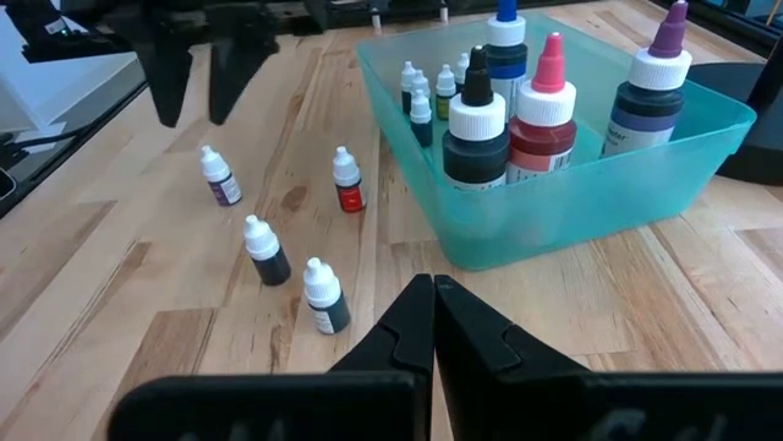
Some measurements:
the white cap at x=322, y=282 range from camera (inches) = 8
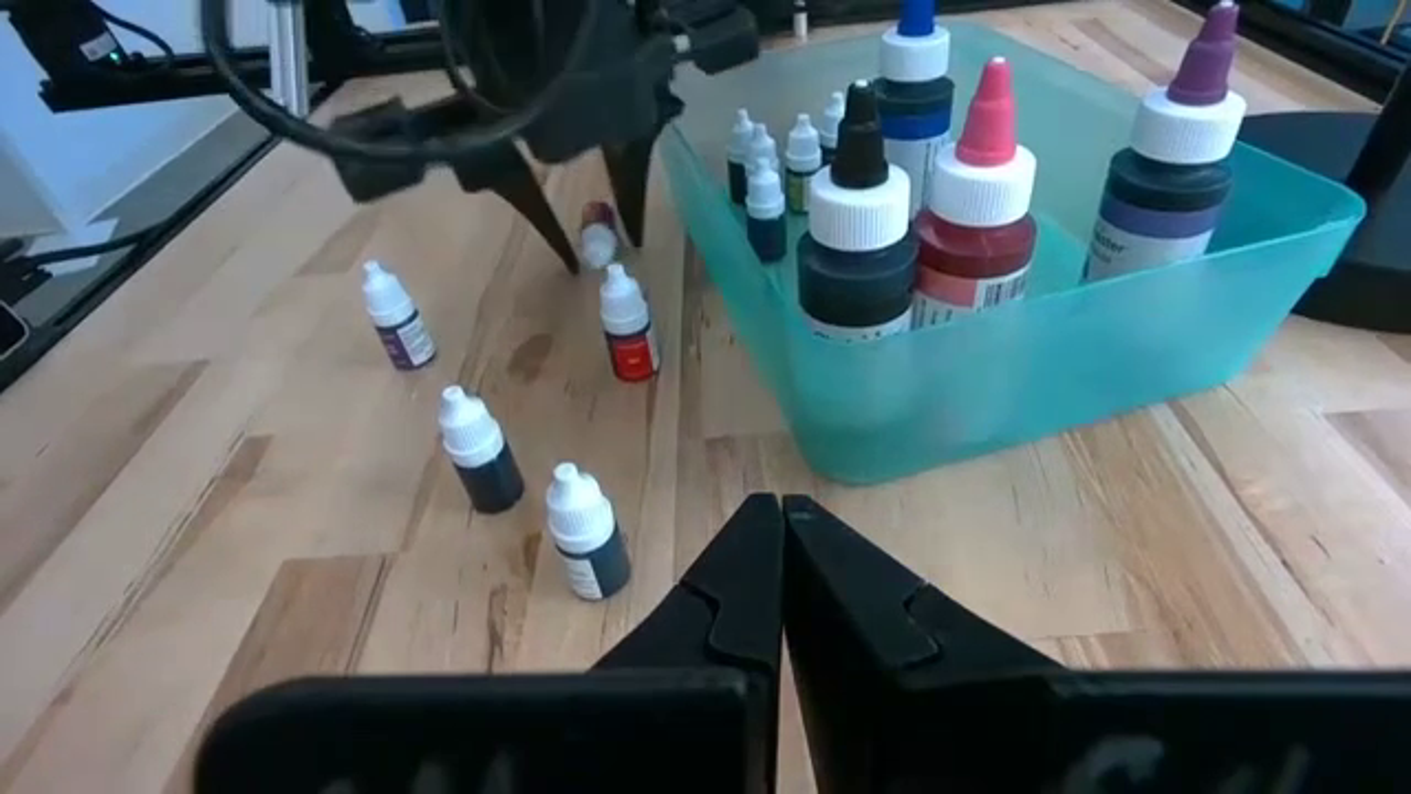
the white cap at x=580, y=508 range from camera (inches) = 8
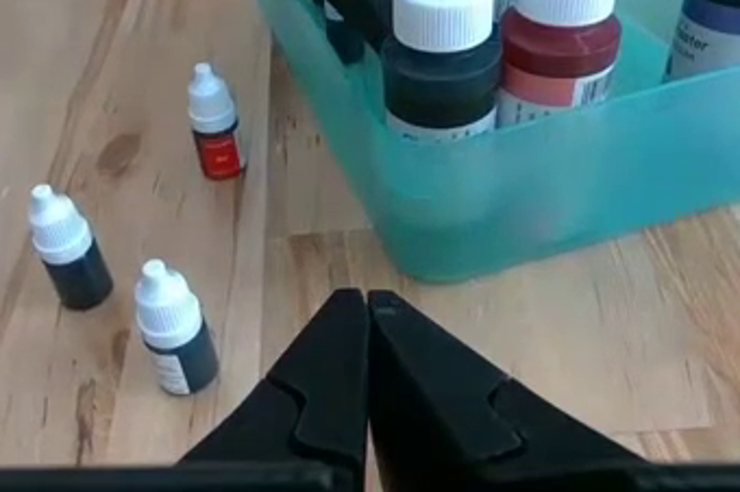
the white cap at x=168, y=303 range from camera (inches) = 8
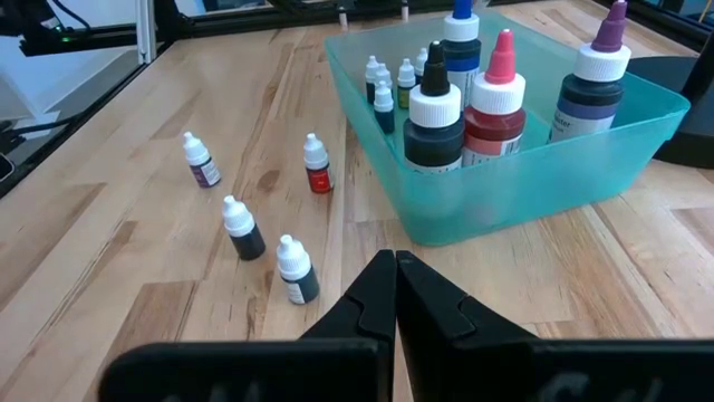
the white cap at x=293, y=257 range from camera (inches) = 8
